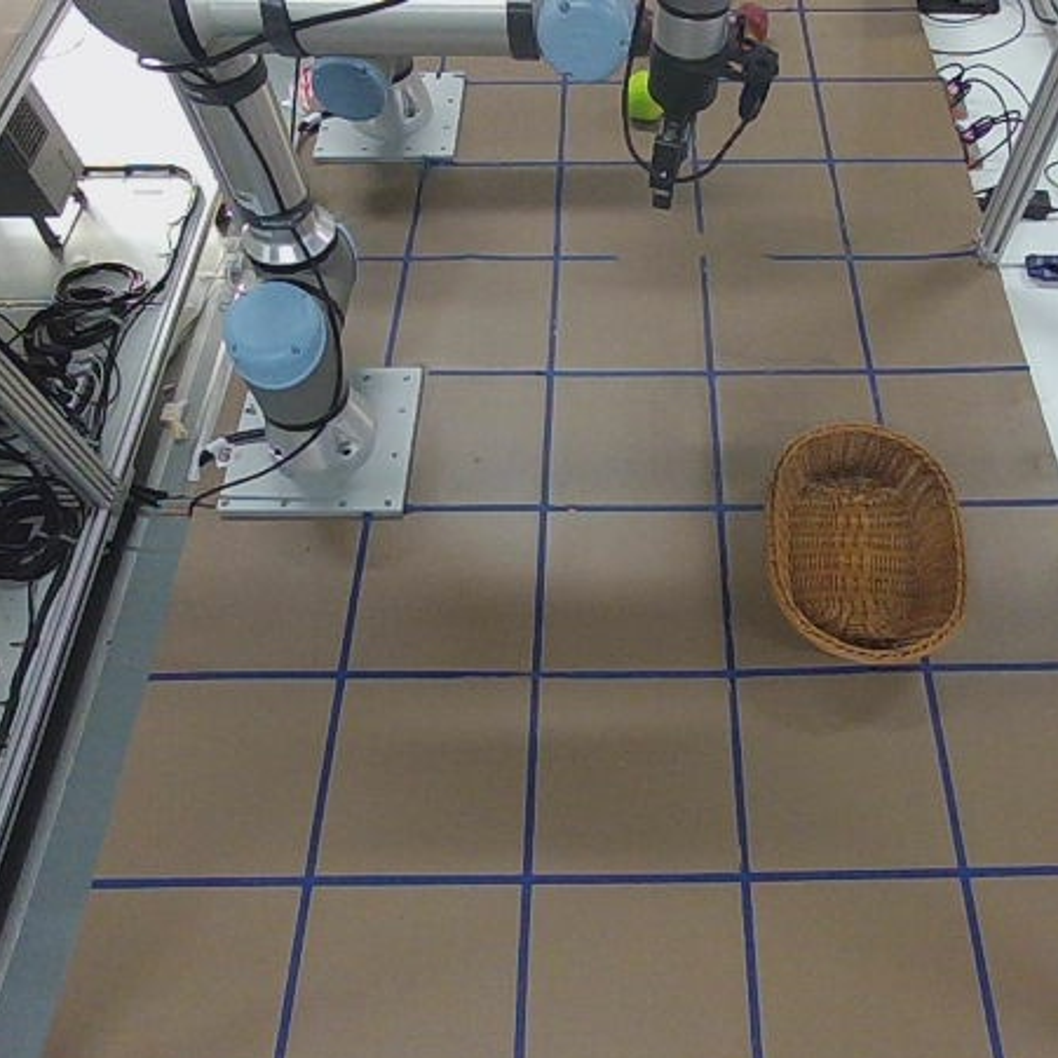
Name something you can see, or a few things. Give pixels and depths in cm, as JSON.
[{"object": "woven wicker basket", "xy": [880, 503], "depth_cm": 116.2}]
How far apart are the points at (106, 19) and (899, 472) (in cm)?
96.6
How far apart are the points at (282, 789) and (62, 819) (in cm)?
112.2
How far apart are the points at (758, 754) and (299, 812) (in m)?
0.53
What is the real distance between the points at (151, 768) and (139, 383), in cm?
147.5
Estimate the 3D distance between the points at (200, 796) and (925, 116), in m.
1.64
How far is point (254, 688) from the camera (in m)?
1.06
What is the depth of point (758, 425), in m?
1.25
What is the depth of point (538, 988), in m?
0.89
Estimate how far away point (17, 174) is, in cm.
217.2
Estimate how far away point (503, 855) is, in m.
0.96
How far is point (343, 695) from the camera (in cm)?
105.4
